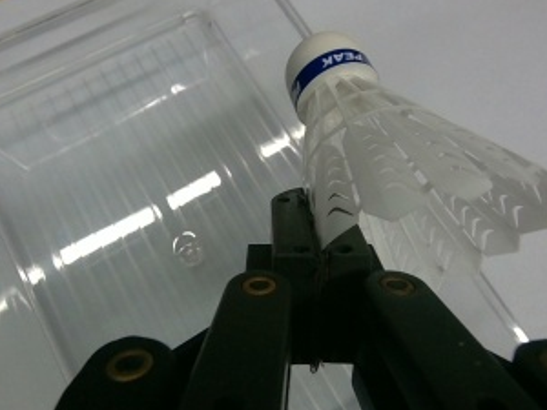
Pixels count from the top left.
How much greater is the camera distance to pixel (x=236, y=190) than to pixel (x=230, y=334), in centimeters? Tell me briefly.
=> How much farther pixel (x=236, y=190) is than pixel (x=230, y=334) from the camera: 14.4 cm.
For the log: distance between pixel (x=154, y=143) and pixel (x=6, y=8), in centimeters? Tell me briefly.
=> A string stretched from pixel (x=154, y=143) to pixel (x=6, y=8) would measure 12.5 cm.
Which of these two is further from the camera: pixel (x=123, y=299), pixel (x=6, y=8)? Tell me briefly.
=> Of the pair pixel (x=123, y=299) and pixel (x=6, y=8), the one farther out is pixel (x=6, y=8).
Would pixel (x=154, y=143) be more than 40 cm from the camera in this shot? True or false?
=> False.
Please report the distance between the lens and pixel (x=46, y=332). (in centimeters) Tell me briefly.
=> Relative to the camera, pixel (x=46, y=332) sits at a depth of 18.3 cm.
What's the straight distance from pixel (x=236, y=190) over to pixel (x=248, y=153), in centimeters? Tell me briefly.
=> distance from pixel (x=236, y=190) to pixel (x=248, y=153) is roughly 2.1 cm
